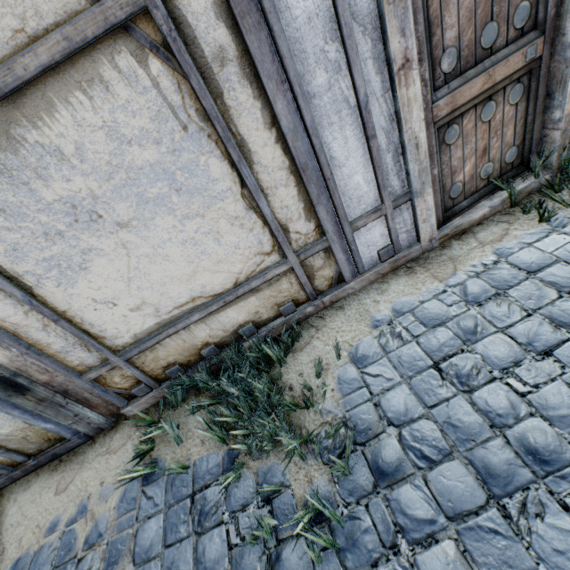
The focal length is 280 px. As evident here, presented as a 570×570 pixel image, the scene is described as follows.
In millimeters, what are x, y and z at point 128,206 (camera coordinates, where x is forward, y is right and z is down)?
(1886, -1034, -522)

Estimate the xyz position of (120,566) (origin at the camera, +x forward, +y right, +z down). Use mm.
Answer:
(1965, -1133, 1943)

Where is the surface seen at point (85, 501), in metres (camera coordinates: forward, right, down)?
(2.45, -1.72, 1.86)

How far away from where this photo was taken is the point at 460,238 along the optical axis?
2723 mm

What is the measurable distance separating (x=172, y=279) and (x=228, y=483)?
1.53 metres

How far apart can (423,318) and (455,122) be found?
1562 millimetres

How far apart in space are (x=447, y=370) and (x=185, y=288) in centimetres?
204

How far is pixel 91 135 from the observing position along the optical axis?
1.63 meters

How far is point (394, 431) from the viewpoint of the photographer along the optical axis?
183 centimetres

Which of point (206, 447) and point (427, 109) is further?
point (206, 447)

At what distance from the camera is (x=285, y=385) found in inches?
95.0

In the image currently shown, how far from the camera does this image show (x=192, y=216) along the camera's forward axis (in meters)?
2.04

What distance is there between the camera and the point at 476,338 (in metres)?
2.02

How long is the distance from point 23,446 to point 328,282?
3.36 metres

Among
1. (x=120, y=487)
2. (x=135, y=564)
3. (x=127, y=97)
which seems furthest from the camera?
(x=120, y=487)

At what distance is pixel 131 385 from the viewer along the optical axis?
276cm

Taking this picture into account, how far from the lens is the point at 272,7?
1.51 metres

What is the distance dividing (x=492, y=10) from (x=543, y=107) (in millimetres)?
1009

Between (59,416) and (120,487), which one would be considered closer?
(120,487)

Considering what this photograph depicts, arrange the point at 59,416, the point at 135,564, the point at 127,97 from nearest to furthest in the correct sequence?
the point at 127,97 < the point at 135,564 < the point at 59,416

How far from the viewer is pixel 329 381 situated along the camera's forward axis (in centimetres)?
226

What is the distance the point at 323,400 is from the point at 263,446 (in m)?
0.56

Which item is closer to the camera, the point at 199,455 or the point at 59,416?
the point at 199,455
